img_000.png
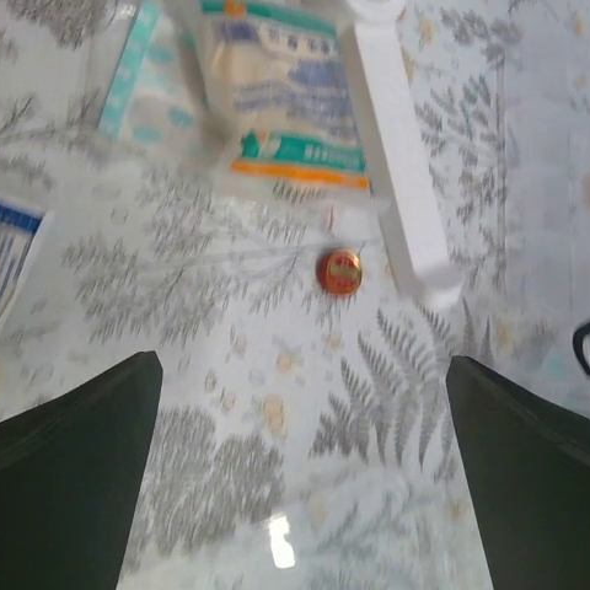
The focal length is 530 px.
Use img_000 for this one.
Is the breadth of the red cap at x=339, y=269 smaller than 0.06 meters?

yes

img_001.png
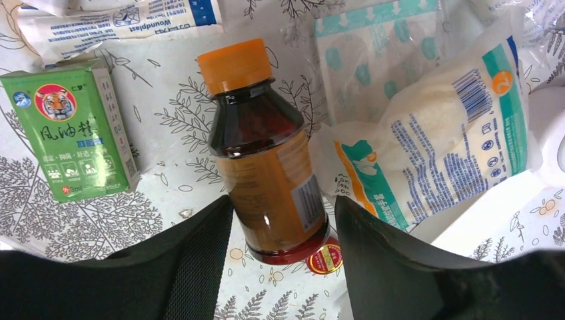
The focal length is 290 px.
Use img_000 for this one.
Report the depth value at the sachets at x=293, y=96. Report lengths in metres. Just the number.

0.242

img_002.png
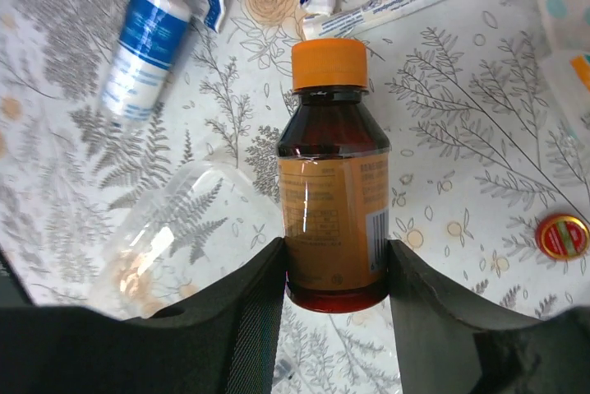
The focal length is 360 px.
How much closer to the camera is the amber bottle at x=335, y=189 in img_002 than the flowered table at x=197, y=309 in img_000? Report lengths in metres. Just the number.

0.129

